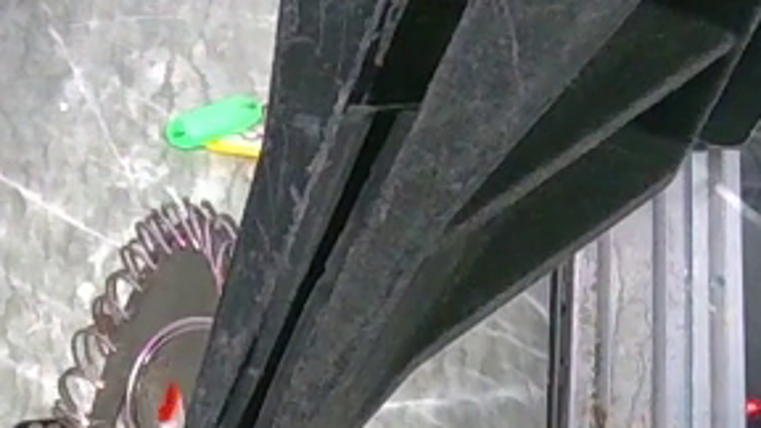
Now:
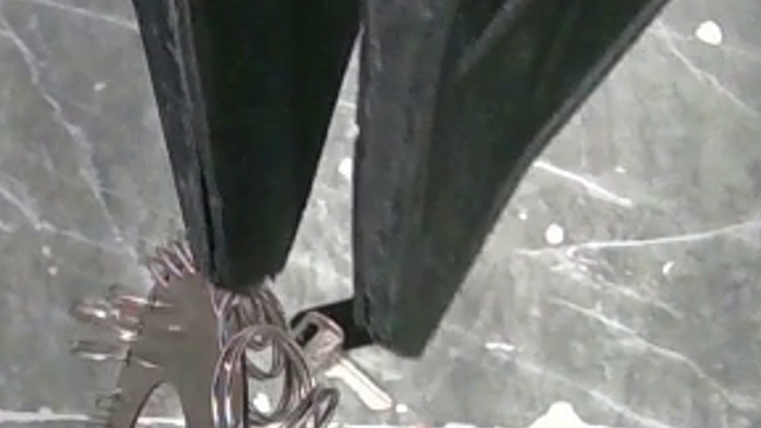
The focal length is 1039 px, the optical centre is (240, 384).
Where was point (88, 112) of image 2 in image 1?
out of view
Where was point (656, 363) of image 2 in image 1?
out of view
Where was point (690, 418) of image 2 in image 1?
out of view
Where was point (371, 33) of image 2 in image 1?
moved
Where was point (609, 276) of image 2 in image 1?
out of view
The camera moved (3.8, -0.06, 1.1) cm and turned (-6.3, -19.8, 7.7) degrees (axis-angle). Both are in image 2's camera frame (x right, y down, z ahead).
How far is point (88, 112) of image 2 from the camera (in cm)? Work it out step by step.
Match in image 1: out of view, so can't triangulate
Depth by eye ≈ 50.0 cm
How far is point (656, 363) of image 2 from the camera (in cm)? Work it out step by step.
Match in image 1: out of view, so can't triangulate
Depth by eye ≈ 41.2 cm
